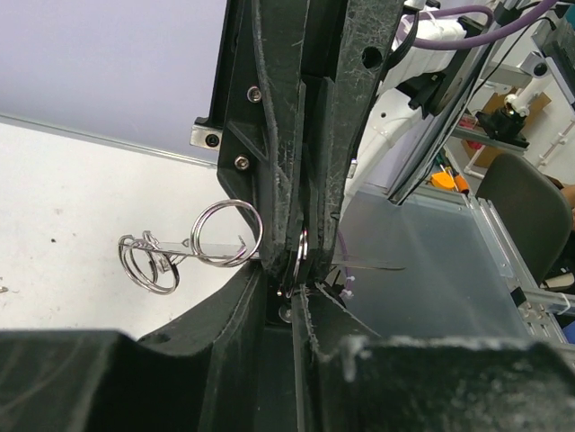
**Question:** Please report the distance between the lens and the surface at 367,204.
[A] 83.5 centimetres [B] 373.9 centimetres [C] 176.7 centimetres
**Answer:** [A] 83.5 centimetres

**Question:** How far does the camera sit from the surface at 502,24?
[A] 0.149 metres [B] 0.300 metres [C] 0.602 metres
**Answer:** [C] 0.602 metres

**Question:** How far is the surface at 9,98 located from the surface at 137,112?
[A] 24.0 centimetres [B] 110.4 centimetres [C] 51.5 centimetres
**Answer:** [A] 24.0 centimetres

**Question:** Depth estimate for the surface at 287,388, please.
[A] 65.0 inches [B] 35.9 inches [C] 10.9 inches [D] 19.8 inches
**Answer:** [D] 19.8 inches

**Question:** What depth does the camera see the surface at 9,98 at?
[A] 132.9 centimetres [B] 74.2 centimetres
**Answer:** [B] 74.2 centimetres

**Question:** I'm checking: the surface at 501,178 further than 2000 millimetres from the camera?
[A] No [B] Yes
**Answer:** [A] No

